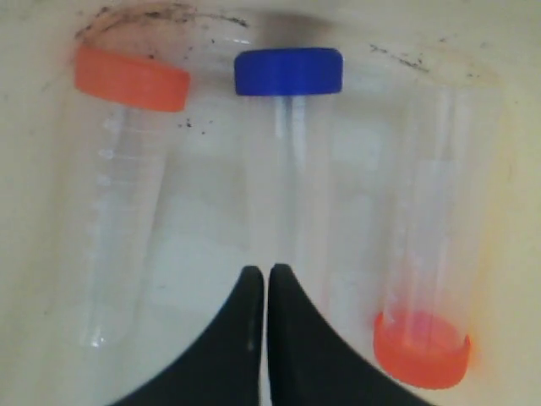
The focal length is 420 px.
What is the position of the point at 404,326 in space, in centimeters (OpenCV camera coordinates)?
(5.5, 5.7, 17.0)

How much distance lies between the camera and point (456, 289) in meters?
0.175

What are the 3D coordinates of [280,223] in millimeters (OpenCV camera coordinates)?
(4, 15, 166)

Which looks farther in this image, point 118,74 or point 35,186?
point 35,186

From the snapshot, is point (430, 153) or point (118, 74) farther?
point (430, 153)

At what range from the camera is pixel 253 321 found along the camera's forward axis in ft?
0.281

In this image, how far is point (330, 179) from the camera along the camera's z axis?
16.1cm

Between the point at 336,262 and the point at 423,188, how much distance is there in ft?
0.148

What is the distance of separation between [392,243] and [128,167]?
0.354 ft

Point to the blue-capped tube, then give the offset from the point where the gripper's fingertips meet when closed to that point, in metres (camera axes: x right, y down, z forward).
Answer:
[292, 169], offset (0.009, -0.038, 0.040)

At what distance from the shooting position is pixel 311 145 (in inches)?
6.22

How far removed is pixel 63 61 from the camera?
13.8 centimetres

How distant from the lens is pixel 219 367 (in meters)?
0.069

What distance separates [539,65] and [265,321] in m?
0.135

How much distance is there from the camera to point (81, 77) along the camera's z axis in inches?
5.12

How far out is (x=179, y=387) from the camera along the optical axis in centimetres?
6.2

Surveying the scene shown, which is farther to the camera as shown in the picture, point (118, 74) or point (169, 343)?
point (169, 343)

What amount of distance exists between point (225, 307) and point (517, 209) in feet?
0.436
